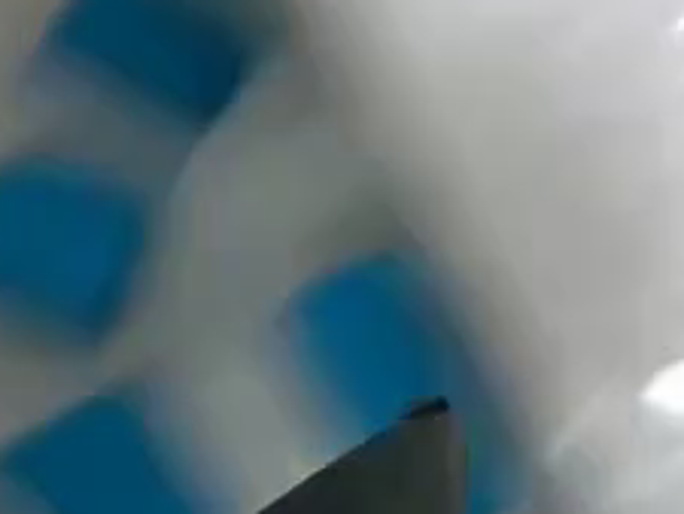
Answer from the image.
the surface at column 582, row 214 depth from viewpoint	227 mm
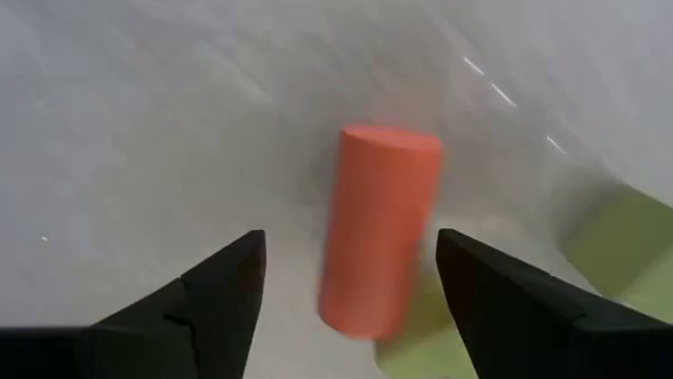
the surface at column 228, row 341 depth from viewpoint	75 mm
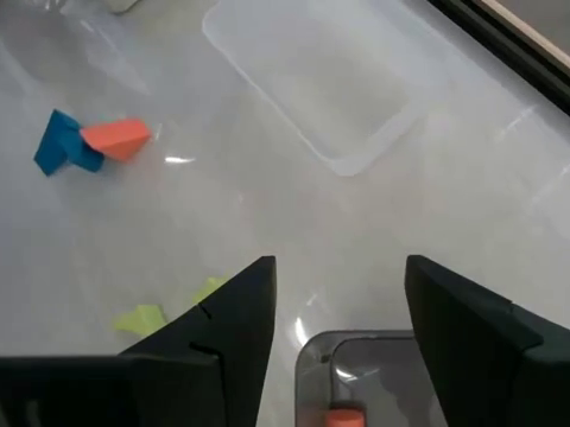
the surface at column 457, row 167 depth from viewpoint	316 mm
